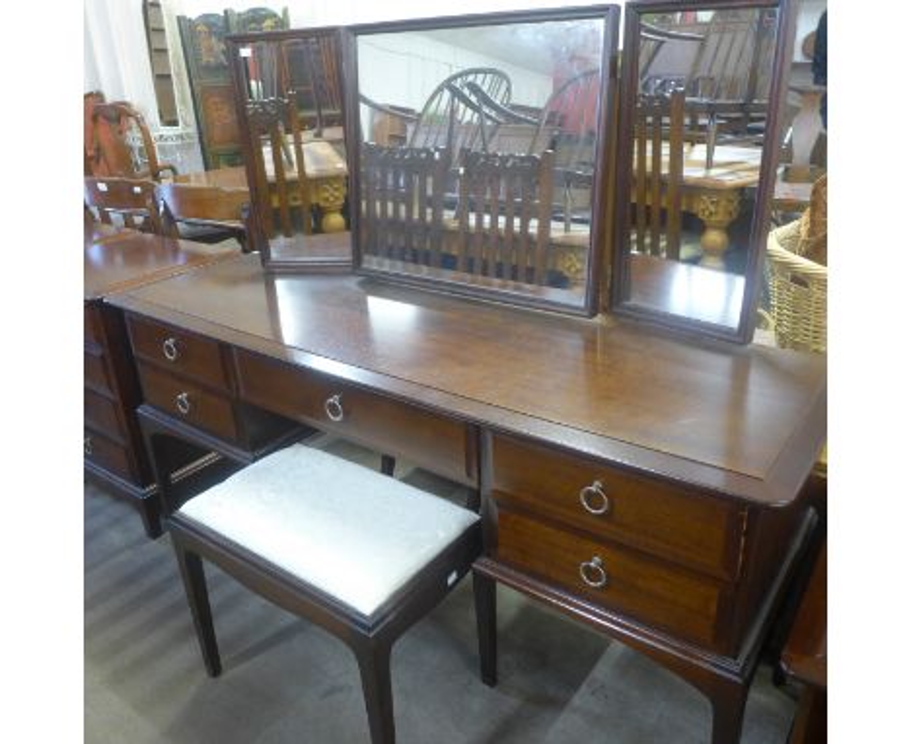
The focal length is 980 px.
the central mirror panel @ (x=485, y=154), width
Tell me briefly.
48 centimetres or so.
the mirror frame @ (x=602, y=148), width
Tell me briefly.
54 centimetres or so.
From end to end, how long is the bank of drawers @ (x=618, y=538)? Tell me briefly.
I'd put the bank of drawers @ (x=618, y=538) at 42 centimetres.
